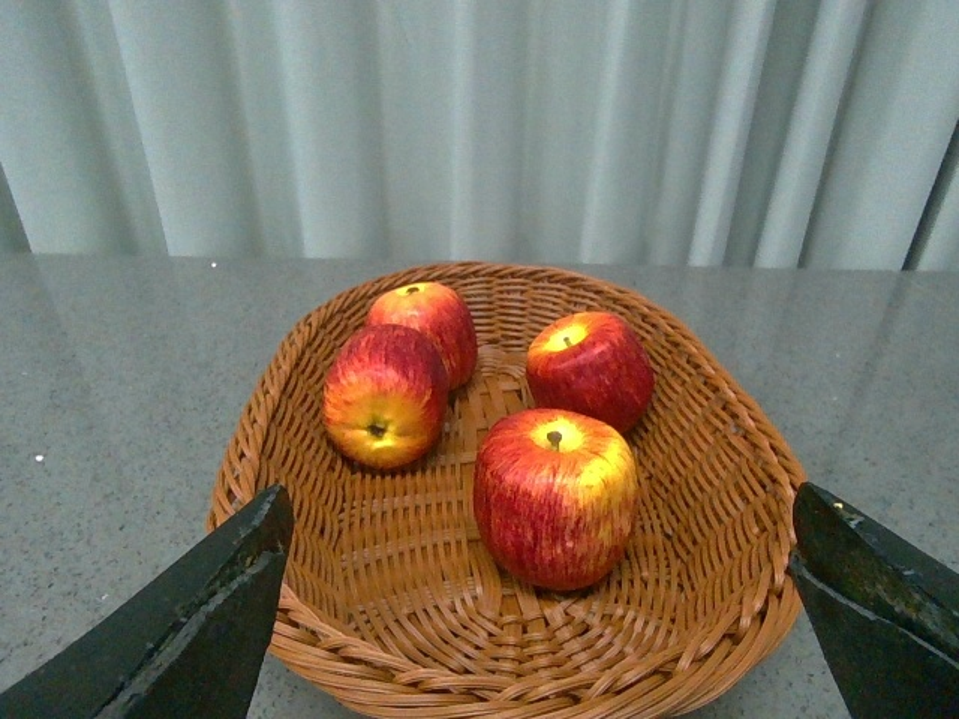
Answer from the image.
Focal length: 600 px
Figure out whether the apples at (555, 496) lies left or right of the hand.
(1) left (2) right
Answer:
2
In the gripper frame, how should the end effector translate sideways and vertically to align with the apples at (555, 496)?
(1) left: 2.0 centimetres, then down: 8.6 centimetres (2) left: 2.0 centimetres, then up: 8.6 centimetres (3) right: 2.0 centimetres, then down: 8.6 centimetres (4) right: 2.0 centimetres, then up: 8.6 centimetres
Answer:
3
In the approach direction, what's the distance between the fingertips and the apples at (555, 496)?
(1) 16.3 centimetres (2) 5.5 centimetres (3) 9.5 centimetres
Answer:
3
